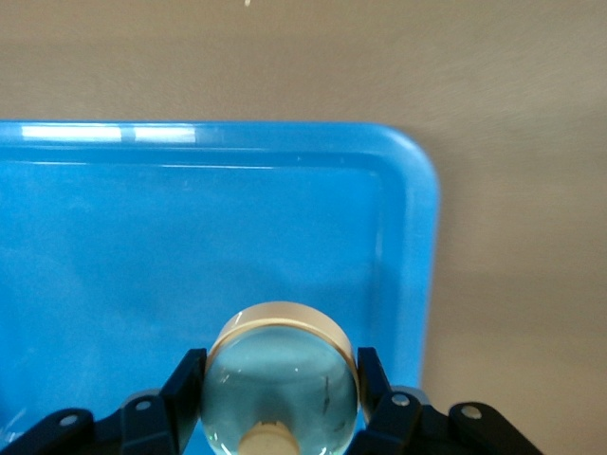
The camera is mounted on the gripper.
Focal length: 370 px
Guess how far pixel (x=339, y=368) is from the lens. 129 millimetres.
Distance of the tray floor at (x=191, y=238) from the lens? 223 millimetres.
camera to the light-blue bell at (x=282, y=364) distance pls 124 millimetres.
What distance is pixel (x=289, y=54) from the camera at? 193 millimetres.
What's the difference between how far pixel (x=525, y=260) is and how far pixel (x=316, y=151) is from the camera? 33 millimetres.
